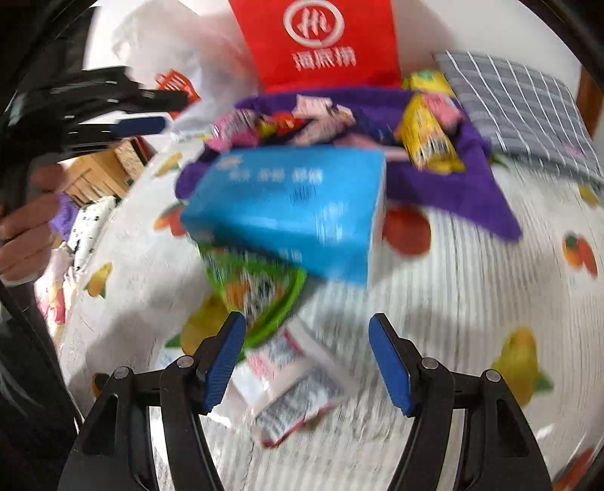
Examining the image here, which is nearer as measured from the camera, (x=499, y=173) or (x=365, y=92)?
(x=499, y=173)

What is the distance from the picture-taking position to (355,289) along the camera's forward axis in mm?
166

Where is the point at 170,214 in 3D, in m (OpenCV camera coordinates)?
(-0.180, -0.056, 0.268)

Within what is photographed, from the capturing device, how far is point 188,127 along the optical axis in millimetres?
375

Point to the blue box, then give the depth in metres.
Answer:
(287, 212), 0.139 metres

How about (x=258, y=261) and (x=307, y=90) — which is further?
(x=307, y=90)

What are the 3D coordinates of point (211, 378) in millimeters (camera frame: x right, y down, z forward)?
(-33, 42, 68)

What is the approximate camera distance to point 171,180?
0.321 metres

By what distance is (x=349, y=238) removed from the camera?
124mm

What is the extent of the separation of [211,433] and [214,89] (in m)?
0.460

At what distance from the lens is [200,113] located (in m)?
0.337

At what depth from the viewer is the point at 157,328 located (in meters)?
0.184

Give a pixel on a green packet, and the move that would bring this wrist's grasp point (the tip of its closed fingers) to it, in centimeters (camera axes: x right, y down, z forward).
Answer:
(261,295), offset (-3.1, -1.1, 2.1)

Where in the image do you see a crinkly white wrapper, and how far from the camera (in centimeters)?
(291, 389), 12.1 centimeters

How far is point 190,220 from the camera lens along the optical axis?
0.549 feet

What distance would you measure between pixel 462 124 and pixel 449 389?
0.875 ft

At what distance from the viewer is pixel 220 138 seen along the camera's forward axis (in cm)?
22.4

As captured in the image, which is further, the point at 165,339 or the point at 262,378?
the point at 165,339

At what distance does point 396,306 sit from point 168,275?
21.8 centimetres

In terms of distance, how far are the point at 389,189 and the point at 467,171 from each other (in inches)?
3.54
